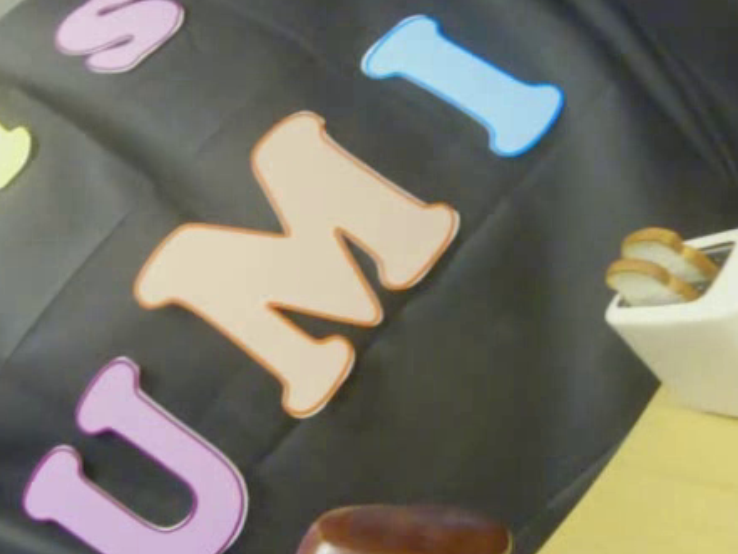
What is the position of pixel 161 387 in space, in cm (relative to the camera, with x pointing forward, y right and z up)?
(60.8, -25.3, -14.5)

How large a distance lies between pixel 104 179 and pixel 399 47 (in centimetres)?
48.8

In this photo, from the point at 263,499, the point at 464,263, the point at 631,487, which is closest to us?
the point at 631,487

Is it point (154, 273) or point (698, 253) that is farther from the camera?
point (154, 273)

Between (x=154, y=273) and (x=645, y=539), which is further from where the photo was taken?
(x=154, y=273)

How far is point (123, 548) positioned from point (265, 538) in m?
0.192

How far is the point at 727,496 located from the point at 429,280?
1.479 ft

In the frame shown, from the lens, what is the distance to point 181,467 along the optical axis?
0.588m

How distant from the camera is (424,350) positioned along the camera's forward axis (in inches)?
25.91

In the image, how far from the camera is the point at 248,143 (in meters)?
0.716

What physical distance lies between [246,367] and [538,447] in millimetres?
390

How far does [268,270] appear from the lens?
0.657 meters

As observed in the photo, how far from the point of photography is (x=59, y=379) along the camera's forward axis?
1.955 feet

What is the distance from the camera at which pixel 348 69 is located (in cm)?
77.2

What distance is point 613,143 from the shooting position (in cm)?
73.3

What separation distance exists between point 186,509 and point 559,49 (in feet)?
3.126

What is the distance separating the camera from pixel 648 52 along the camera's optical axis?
30.77 inches

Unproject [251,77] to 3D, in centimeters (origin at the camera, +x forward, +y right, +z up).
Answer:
(75.4, -16.5, 35.1)

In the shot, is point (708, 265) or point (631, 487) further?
point (631, 487)

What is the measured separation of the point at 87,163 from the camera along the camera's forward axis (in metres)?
0.677

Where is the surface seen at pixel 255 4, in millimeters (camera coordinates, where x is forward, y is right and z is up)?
(801, -175, 547)

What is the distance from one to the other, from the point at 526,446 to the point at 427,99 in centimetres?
56.7

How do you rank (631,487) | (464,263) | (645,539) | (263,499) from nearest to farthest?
(645,539)
(631,487)
(263,499)
(464,263)
